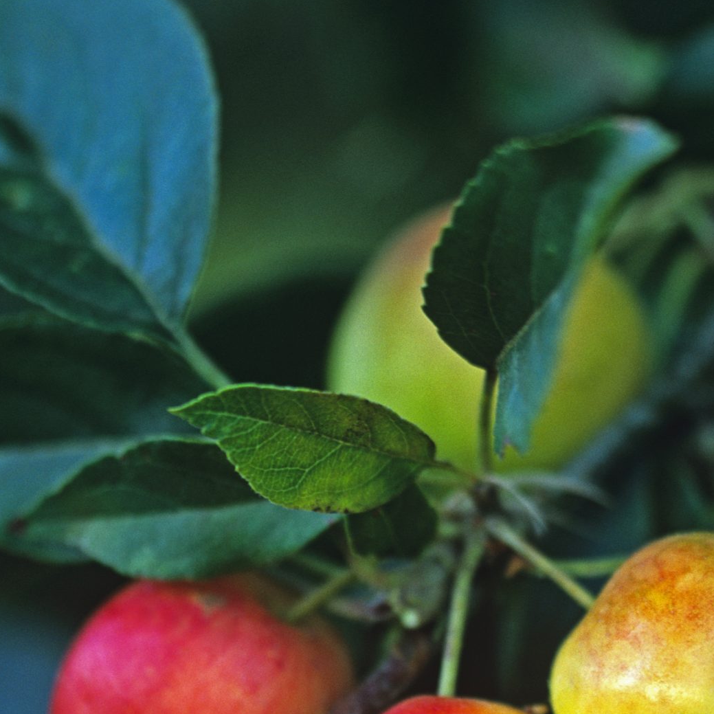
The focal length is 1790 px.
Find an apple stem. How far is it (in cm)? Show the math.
Position in the image: (458, 611)
Endpoints: (444, 697), (474, 528)
Apparent size = √((474 - 444)² + (697 - 528)²) = 172 px
Actual size ≈ 1.9 cm
Depth = focal length × actual size / apparent size = 1790 × 1.9 / 172 = 19.8 cm
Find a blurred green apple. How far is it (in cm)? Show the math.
Position in the image: (451, 385)
Endpoints: (335, 332), (642, 382)
Apparent size = √((642 - 335)² + (382 - 332)²) = 311 px
Actual size ≈ 4.4 cm
Depth = focal length × actual size / apparent size = 1790 × 4.4 / 311 = 25.3 cm
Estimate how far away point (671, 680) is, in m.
0.178
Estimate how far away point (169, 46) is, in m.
0.236
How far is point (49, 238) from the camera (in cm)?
23.2
